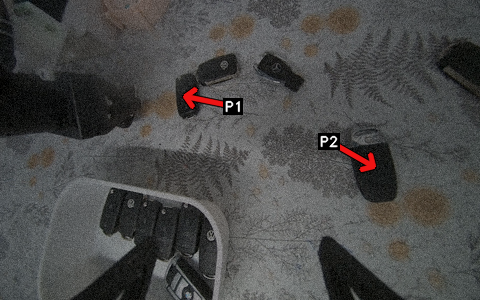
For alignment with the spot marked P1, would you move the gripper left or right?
left
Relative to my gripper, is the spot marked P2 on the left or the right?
right
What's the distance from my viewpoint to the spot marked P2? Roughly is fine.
7in
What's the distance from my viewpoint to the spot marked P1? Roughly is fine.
10in
